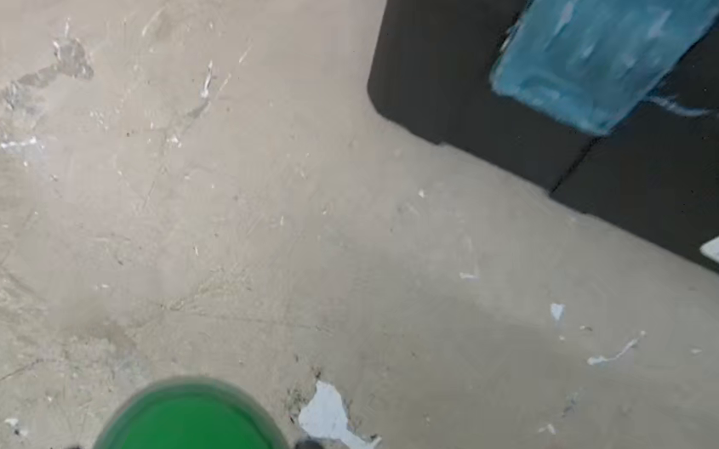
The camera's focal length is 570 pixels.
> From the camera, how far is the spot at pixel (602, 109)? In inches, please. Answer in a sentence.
Measured from the camera, the spot at pixel (602, 109) is 9 inches away.
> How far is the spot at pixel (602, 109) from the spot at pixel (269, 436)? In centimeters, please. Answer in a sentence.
The spot at pixel (602, 109) and the spot at pixel (269, 436) sit about 19 centimeters from each other.
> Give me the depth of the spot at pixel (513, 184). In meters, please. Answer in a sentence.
Measured from the camera, the spot at pixel (513, 184) is 0.32 meters away.
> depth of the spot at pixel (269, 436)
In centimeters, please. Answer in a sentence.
Along the camera's viewing axis, the spot at pixel (269, 436) is 9 centimeters out.
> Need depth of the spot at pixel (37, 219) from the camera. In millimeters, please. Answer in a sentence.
In this image, the depth of the spot at pixel (37, 219) is roughly 251 millimeters.
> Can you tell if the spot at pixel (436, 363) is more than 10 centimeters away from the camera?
Yes.
